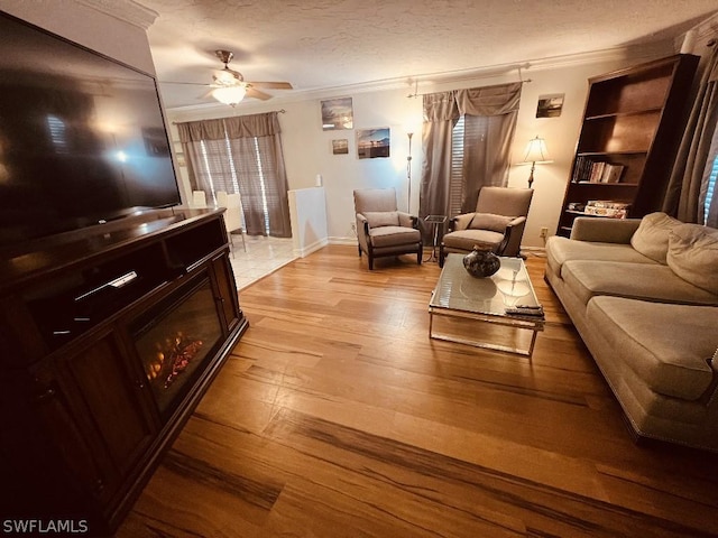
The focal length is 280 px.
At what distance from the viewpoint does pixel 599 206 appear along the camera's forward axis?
9.74 feet

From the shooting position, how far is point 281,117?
4336mm

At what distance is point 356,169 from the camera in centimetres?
424

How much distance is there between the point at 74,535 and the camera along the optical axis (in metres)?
0.99

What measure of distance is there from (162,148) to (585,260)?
3032mm

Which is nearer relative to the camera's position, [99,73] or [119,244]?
[119,244]

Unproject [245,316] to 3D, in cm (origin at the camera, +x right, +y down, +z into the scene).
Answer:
(-97, 41, 238)

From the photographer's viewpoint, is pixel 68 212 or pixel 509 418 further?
pixel 509 418

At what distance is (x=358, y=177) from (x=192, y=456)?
3.82 m

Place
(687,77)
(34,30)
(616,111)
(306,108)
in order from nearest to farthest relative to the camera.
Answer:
(34,30) → (687,77) → (616,111) → (306,108)

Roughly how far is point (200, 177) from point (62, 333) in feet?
16.3

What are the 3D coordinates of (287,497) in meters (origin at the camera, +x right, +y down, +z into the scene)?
(-0.28, 0.91, 1.11)

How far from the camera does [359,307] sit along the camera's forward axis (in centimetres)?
255

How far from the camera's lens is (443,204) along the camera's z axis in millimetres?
3869

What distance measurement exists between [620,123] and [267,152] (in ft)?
15.0

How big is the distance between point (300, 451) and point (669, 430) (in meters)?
1.58

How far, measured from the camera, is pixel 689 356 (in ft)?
3.57

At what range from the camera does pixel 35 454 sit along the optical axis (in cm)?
88

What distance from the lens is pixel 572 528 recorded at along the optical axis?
987 mm

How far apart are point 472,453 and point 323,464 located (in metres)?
0.66

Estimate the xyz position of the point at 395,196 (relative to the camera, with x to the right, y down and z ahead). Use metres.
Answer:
(0.52, -1.02, 3.96)

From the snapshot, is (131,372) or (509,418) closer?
(131,372)

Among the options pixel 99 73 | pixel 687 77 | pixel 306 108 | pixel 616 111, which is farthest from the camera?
pixel 306 108
